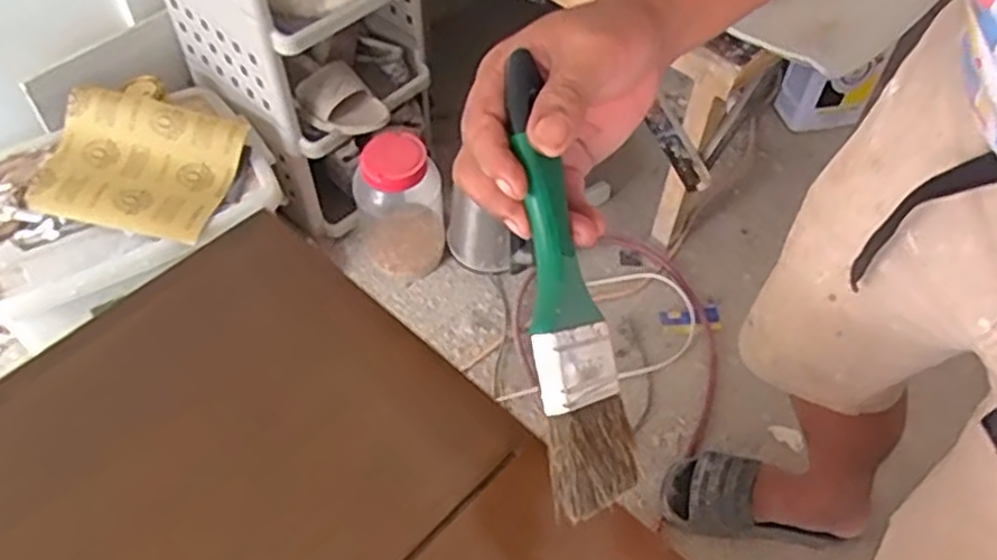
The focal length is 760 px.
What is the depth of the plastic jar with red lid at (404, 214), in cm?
127.8
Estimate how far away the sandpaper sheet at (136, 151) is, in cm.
118.3
